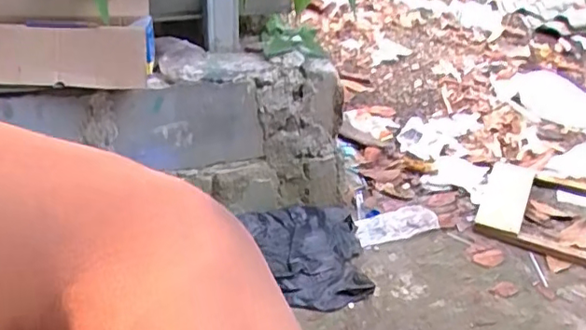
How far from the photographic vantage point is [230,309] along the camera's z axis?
0.164 metres

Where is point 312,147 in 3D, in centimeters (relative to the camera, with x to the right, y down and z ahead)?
(4.7, -4.3, 143.2)

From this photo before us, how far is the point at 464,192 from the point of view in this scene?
1581mm

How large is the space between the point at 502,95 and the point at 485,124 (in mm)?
253

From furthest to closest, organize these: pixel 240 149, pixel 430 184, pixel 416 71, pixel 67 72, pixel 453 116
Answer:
pixel 416 71
pixel 453 116
pixel 430 184
pixel 240 149
pixel 67 72

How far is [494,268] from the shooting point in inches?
51.90

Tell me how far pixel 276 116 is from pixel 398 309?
52.3 cm

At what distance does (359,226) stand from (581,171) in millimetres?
779

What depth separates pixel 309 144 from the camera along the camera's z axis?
142.8 centimetres

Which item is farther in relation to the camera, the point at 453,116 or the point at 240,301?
the point at 453,116

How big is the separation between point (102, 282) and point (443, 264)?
1.245 m

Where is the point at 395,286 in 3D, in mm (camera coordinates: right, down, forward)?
(220, 262, 1249)

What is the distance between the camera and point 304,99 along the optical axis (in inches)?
54.89

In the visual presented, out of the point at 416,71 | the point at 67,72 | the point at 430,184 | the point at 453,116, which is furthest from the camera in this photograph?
the point at 416,71

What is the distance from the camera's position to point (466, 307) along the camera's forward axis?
3.955 ft

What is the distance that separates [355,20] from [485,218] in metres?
1.420

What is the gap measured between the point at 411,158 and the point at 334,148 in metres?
0.374

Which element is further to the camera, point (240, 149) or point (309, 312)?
point (240, 149)

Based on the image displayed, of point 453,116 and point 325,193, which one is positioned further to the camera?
point 453,116

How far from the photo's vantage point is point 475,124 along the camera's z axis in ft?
6.476

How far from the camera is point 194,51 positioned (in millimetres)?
1371

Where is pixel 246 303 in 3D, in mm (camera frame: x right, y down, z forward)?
(-13, 40, 168)

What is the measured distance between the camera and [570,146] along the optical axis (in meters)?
1.880
